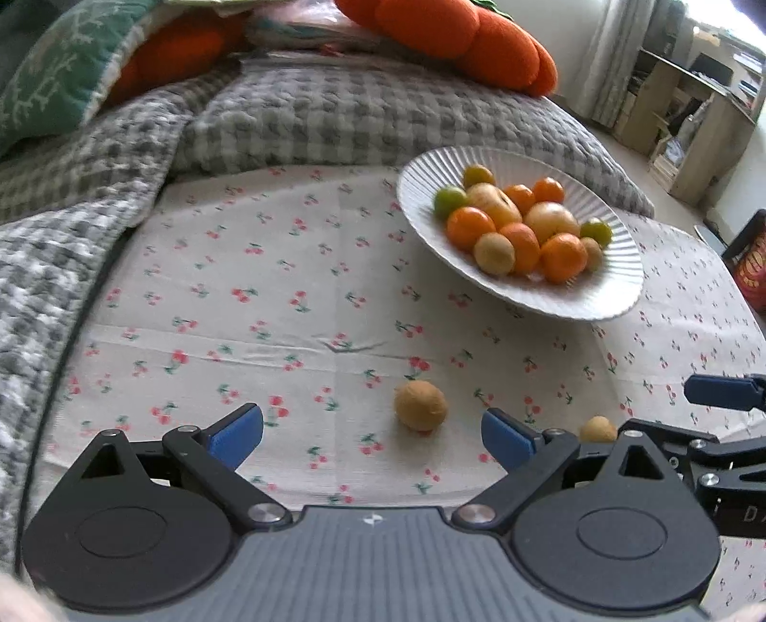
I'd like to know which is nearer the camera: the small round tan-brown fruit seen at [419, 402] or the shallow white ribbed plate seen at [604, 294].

Checking the small round tan-brown fruit seen at [419, 402] against the shallow white ribbed plate seen at [604, 294], the one with less depth is the small round tan-brown fruit.

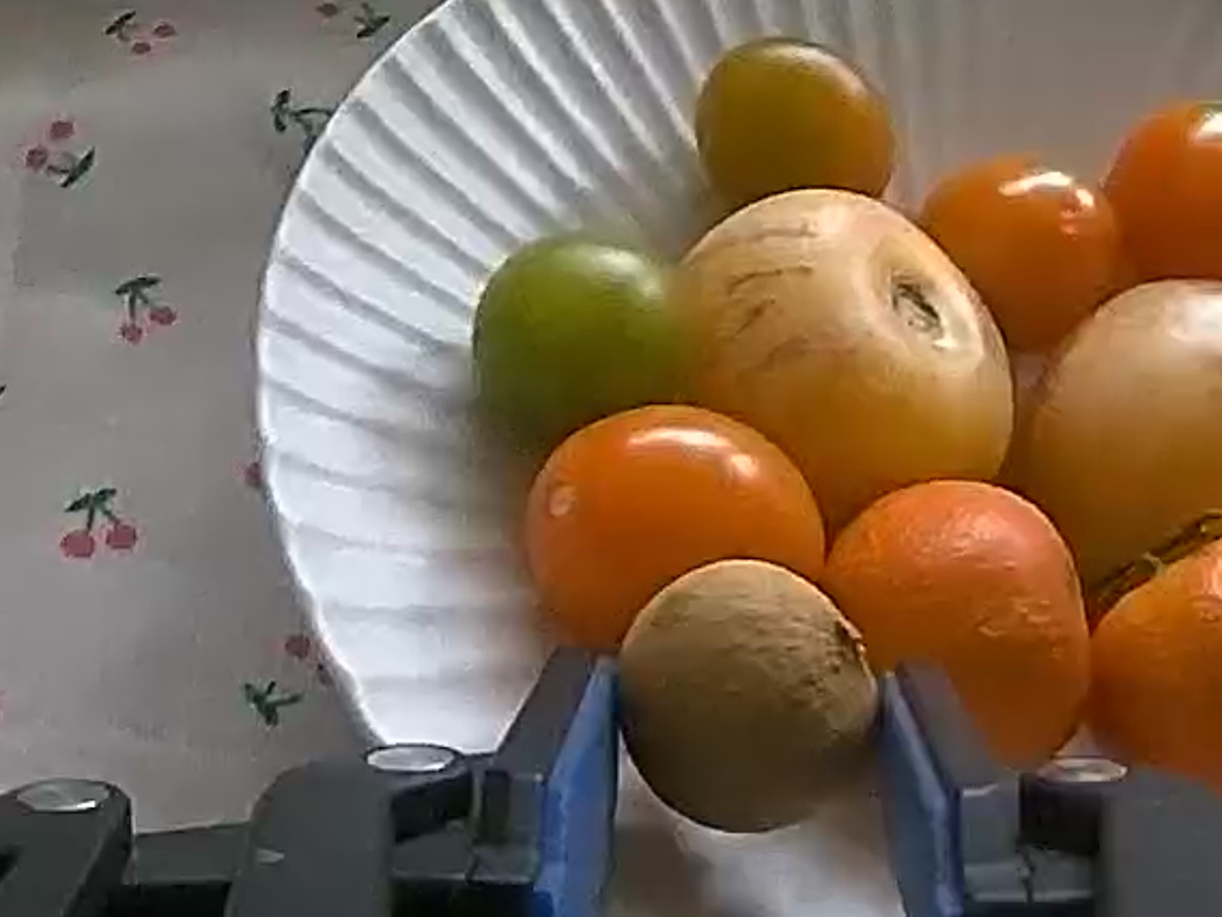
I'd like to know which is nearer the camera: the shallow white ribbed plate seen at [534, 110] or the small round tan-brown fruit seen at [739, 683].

Checking the shallow white ribbed plate seen at [534, 110] against the small round tan-brown fruit seen at [739, 683], the one with less depth is the small round tan-brown fruit.

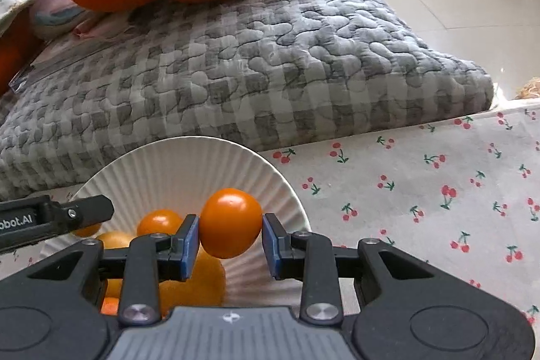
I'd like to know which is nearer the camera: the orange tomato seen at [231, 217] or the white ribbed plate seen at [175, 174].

Checking the orange tomato seen at [231, 217] against the white ribbed plate seen at [175, 174], the one with less depth is the orange tomato.

